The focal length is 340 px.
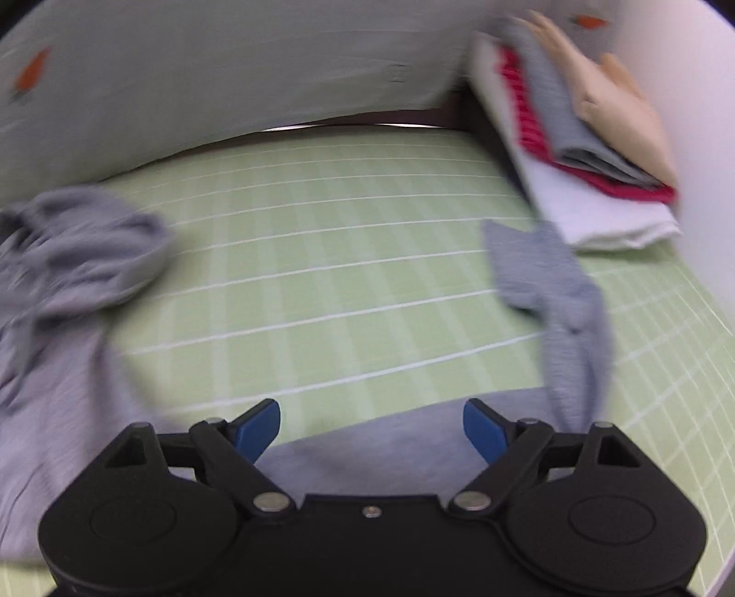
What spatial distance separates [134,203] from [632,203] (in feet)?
1.97

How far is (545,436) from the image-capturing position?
3.16 inches

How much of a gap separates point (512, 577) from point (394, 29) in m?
0.49

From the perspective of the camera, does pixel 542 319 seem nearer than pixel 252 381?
No

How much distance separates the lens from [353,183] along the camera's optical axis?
355mm

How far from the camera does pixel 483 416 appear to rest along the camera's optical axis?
0.11 meters

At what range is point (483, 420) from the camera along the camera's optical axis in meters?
0.11

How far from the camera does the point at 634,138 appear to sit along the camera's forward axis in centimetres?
26.8

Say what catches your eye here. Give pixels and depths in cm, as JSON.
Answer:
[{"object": "sleeve", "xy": [558, 299], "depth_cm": 25.9}]

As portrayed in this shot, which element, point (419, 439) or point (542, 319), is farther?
point (542, 319)

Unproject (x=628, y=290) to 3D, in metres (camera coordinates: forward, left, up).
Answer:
(0.310, -0.282, 0.033)

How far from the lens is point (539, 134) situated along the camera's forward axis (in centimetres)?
31.1

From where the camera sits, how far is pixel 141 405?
0.547 ft

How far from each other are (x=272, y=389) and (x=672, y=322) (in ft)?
1.37

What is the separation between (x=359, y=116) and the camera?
1.551ft

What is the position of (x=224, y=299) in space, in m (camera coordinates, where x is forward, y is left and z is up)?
(0.230, 0.109, 0.015)

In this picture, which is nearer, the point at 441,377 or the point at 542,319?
the point at 441,377

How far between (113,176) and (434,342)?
1.524 feet
